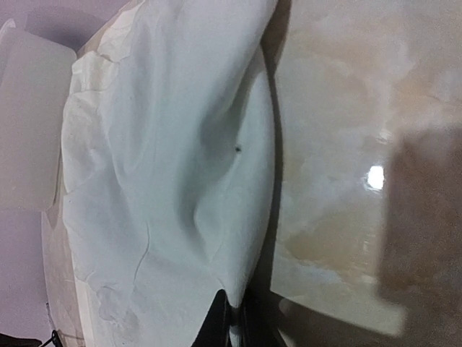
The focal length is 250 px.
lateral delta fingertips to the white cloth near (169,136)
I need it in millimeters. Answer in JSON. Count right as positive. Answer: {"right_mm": -32}
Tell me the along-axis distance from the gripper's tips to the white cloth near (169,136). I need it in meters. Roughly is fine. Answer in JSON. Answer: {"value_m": 0.05}
